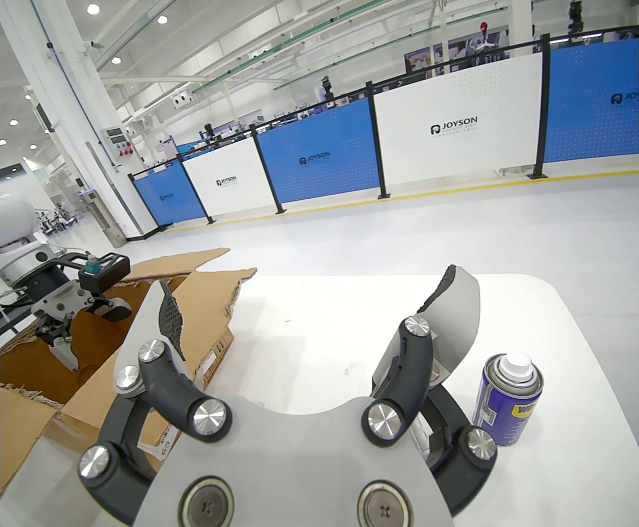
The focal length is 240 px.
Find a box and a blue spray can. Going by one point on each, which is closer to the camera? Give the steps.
Box: at (200, 300), depth ≈ 31.2 cm
Blue spray can: at (505, 399), depth ≈ 18.4 cm
Depths: 18.4 < 31.2
Closer: blue spray can
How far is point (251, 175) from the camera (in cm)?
325.3
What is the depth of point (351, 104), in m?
2.397
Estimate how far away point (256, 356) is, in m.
0.419
